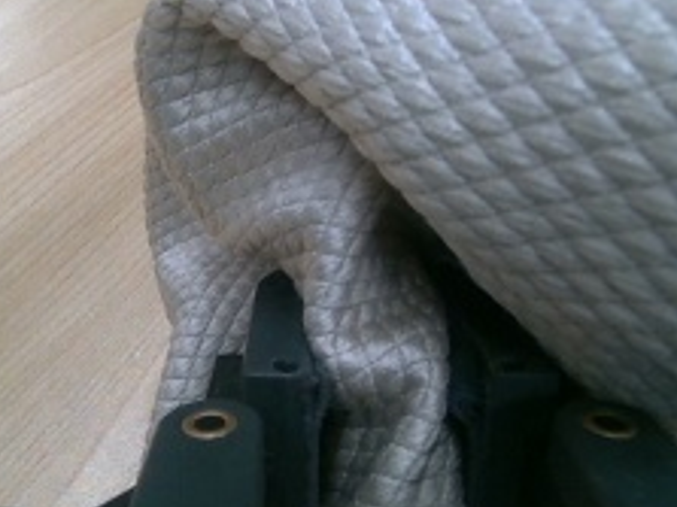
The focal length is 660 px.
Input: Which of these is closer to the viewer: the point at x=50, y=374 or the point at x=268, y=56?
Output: The point at x=268, y=56 is nearer the lens.
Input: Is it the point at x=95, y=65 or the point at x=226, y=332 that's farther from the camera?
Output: the point at x=95, y=65
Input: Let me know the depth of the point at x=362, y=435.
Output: 84 millimeters or so.
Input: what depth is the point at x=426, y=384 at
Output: It's roughly 81 millimeters from the lens.
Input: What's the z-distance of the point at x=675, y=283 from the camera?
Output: 64 millimeters or so.
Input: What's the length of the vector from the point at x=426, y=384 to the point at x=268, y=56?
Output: Somewhere around 44 millimeters.
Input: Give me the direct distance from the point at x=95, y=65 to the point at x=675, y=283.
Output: Looks like 205 millimeters.
